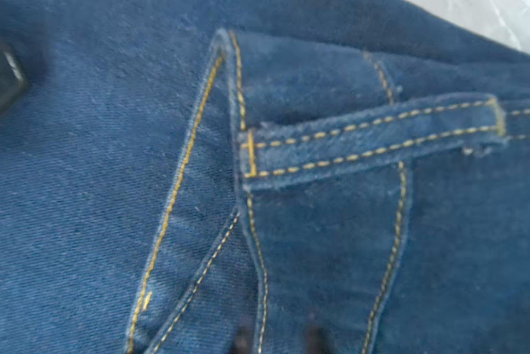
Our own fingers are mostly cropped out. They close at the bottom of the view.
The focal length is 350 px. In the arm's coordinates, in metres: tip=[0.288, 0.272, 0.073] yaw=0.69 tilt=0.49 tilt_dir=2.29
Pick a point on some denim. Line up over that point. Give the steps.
Denim: at (31, 260)
Where the gripper would land: (277, 271)
Gap right in the picture ≈ -0.086 m
Gap up in the picture ≈ 0.013 m
Picture right, in the arm's axes = (cos(yaw), sin(yaw)) = (cos(0.69), sin(0.69)) = (0.771, 0.637)
Picture up, in the arm's axes = (-sin(yaw), cos(yaw)) = (-0.637, 0.771)
Move = gap right × picture right + gap up × picture up = -0.086 × (0.771, 0.637) + 0.013 × (-0.637, 0.771) = (-0.075, -0.045) m
New position = tip + move = (0.288, 0.272) + (-0.075, -0.045) = (0.213, 0.227) m
Distance to move = √((-0.075)² + (-0.045)²) = 0.087 m
Lined up to begin with (within 0.02 m)? 0.087 ≥ 0.02, so no
